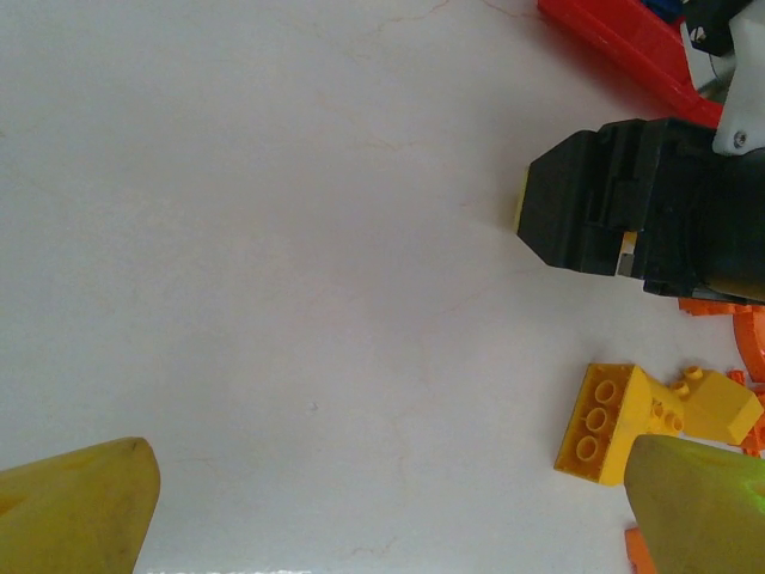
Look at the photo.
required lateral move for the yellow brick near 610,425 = right
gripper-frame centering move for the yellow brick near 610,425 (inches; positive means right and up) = 4.5, -3.7
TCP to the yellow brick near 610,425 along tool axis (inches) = 4.6
